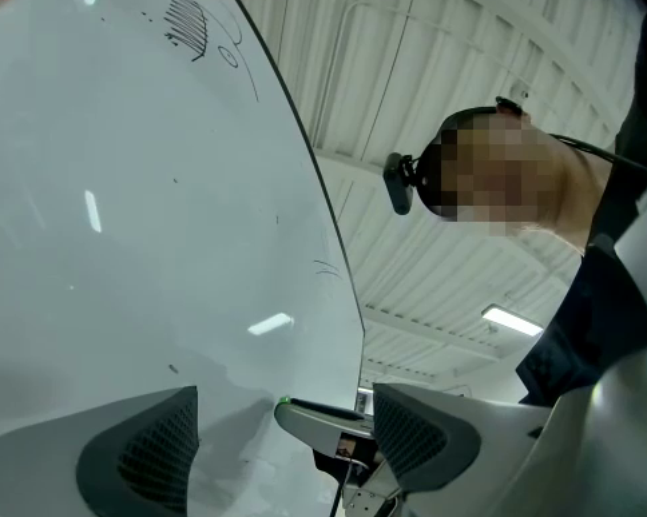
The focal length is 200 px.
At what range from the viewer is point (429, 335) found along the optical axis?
2.784m

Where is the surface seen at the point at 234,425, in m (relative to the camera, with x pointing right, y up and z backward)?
(-0.077, -0.152, -0.134)

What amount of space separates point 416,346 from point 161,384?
12.749 feet

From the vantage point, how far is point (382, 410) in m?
0.071

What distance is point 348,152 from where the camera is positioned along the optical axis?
153.9 centimetres

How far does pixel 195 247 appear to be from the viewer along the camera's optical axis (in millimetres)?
136

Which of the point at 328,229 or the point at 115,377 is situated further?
the point at 328,229

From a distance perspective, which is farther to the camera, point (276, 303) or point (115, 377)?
point (276, 303)

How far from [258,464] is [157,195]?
281 mm

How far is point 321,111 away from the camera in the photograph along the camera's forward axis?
135.1cm

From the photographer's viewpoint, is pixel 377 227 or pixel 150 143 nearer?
pixel 150 143

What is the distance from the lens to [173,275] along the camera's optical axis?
0.114 meters

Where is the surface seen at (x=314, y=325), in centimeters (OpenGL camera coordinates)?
(-1.4, -11.9, -34.6)

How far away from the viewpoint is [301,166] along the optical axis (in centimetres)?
37.5

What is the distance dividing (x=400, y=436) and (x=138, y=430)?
0.087 m

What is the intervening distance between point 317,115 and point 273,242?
5.029 ft

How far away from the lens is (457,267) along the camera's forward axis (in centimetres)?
206.4

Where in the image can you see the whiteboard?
[66, 214]
